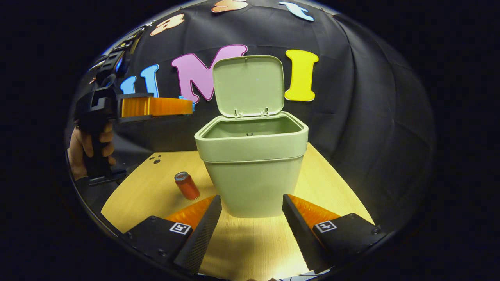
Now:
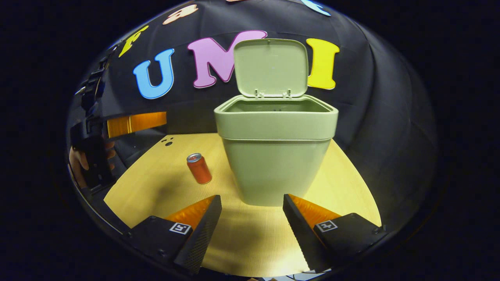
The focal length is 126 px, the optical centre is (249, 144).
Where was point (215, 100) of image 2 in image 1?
[199, 118]
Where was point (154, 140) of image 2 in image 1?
[142, 157]
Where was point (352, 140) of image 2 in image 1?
[335, 147]
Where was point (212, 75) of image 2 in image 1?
[195, 93]
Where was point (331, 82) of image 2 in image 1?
[310, 93]
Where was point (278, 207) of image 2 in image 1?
[264, 218]
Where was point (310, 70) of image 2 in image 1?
[288, 85]
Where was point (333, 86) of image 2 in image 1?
[312, 98]
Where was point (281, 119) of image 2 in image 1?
[255, 143]
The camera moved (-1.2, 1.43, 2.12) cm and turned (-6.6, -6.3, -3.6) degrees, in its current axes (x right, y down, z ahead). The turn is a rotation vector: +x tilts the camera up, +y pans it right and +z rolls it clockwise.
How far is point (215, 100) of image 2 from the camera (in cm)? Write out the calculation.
Match in image 1: (199, 118)
Lens distortion: too large to triangulate
Depth ≈ 56.4 cm
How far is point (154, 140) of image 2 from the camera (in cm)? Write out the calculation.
Match in image 1: (142, 157)
Lens distortion: too large to triangulate
Depth ≈ 80.3 cm
